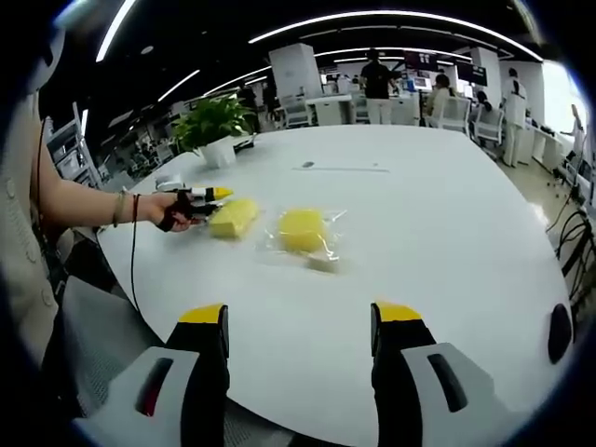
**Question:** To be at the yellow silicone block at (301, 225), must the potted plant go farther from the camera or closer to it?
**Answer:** closer

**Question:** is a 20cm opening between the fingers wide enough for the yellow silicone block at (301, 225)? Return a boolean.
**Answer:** True

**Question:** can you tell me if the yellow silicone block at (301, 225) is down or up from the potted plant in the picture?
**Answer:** down

